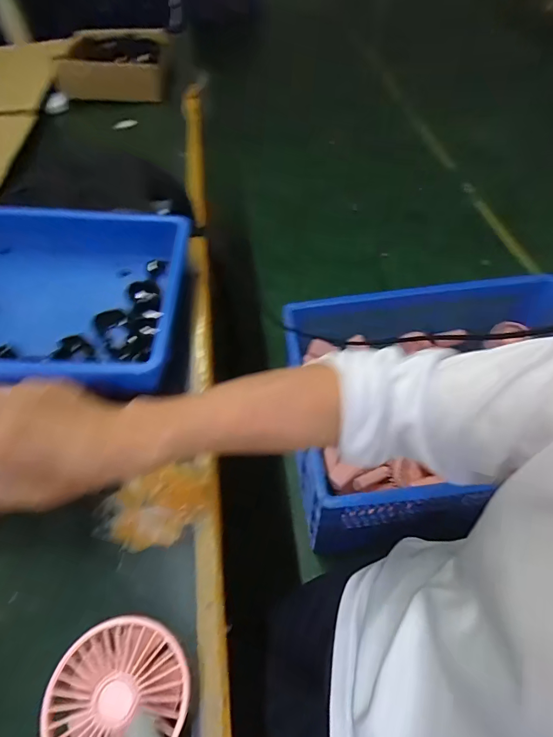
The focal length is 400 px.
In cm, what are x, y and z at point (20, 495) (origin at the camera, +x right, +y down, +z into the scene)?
(-18.8, 9.3, 29.6)

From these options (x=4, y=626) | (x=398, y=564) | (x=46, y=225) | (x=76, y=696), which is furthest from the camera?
(x=46, y=225)

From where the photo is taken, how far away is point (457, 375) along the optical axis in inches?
11.12

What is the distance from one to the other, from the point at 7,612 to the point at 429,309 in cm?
91.5

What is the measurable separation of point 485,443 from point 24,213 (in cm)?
55.4

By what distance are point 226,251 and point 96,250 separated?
1185mm

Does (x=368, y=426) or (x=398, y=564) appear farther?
(x=398, y=564)

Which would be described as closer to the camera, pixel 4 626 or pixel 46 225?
pixel 4 626

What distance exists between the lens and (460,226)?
4.818ft

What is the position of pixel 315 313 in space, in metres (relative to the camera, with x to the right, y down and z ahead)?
(0.090, -0.128, 0.928)

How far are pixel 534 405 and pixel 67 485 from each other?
0.314m

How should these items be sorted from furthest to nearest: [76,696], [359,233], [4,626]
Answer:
[359,233] > [4,626] > [76,696]

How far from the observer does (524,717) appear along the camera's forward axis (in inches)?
8.97

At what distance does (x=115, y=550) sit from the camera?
35.0 cm

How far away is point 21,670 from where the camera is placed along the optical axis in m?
0.298

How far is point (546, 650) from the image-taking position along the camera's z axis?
0.726 ft

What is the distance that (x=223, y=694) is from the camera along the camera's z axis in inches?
11.52

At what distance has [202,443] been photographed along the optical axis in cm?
30.9

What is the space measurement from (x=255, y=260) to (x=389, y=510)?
123.3 cm

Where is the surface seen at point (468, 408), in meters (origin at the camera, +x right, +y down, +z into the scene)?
(0.127, 0.026, 0.265)

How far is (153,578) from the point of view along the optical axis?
0.335 m

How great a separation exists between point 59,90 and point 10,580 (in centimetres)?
89.0

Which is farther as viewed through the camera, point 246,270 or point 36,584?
point 246,270
